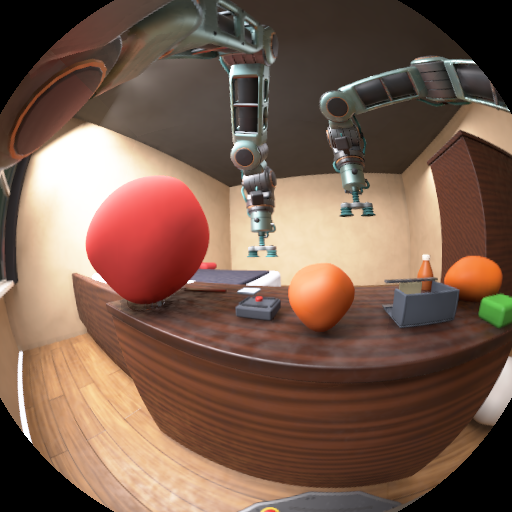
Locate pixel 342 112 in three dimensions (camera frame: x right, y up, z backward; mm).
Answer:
(168, 279, -233)

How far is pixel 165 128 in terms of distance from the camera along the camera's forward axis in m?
1.781

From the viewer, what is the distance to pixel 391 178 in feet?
10.029

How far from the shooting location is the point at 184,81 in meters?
1.048

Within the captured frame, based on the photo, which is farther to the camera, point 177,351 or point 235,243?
point 235,243

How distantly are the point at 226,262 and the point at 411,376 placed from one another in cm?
444.0

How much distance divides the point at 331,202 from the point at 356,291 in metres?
3.669

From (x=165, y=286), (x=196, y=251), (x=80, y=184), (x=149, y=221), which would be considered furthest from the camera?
(x=80, y=184)

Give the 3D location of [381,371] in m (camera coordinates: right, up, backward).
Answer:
(0.178, -0.164, -0.166)

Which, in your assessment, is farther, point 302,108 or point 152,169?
point 152,169

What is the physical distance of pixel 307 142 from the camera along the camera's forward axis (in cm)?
241.4

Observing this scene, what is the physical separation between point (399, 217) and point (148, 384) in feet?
15.577

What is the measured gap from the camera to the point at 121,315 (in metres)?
0.394

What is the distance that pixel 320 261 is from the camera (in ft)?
12.663

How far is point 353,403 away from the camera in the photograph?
0.616 feet

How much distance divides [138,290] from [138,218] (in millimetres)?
174

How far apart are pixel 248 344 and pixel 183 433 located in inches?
23.41

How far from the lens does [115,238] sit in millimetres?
318

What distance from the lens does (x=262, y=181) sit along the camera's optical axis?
38.1 cm

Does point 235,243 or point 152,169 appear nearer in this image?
point 152,169

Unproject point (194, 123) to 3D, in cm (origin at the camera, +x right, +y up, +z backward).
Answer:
(-83.4, 179.7, -181.7)

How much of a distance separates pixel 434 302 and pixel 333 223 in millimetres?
3853

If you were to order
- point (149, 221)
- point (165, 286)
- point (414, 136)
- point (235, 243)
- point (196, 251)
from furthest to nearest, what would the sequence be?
point (235, 243), point (414, 136), point (196, 251), point (165, 286), point (149, 221)
